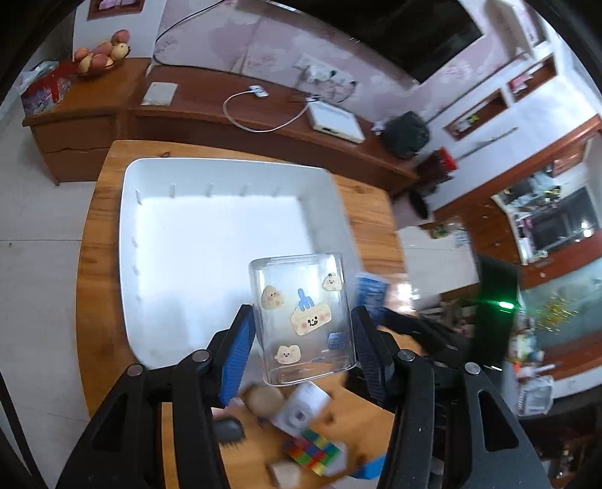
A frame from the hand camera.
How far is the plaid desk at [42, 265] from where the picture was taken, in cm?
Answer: I don't see any plaid desk in this image.
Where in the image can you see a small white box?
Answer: [301, 411]
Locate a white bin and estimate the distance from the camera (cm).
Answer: [157, 241], 27.6 cm
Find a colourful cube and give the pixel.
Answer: [314, 450]
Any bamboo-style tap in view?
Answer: No.
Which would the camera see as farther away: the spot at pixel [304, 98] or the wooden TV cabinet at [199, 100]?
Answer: My answer is the spot at pixel [304, 98].
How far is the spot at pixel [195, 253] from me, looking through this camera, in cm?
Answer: Maybe 30.0 cm.
